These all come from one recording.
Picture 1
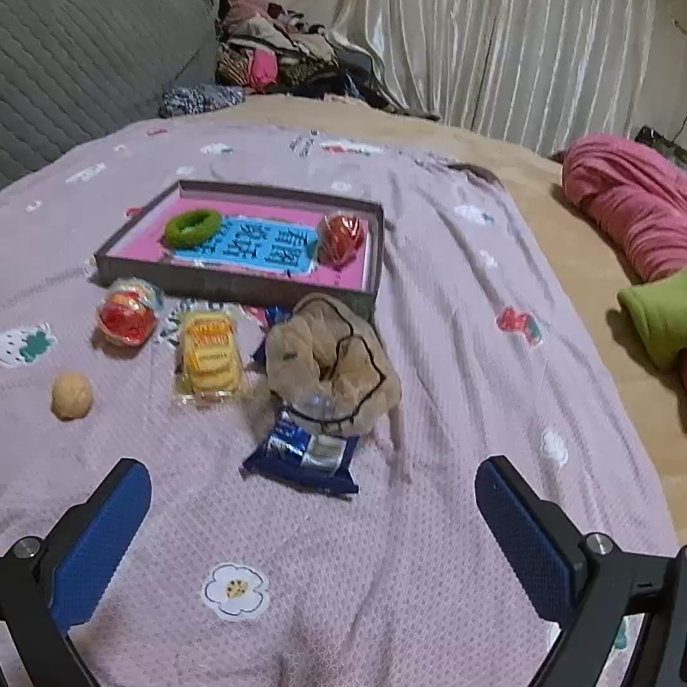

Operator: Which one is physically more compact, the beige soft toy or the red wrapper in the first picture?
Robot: The red wrapper.
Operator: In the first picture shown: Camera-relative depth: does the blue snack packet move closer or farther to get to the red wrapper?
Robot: Farther.
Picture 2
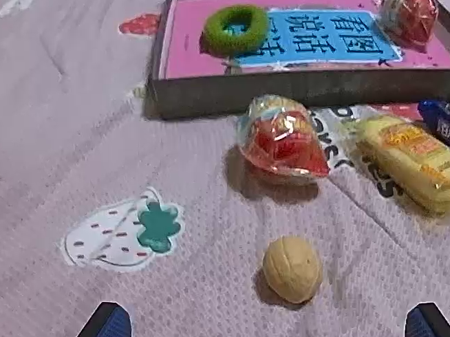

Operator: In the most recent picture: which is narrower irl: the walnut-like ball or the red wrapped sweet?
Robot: The walnut-like ball.
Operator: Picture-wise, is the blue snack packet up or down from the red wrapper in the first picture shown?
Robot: Down.
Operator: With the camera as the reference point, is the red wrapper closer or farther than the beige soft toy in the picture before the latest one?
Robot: Farther.
